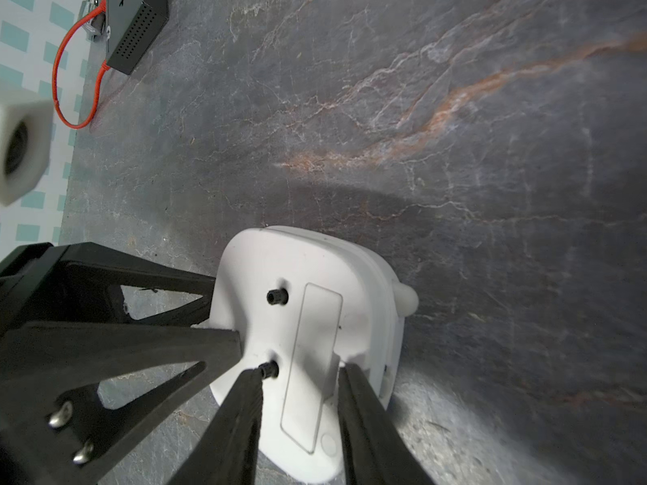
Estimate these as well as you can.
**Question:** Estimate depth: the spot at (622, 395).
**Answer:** Roughly 0.093 m from the viewpoint.

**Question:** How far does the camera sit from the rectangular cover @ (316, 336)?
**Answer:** It's 0.107 m away.

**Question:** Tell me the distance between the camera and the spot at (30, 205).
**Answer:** Somewhere near 0.429 m.

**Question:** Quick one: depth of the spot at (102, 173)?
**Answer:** Depth: 0.347 m.

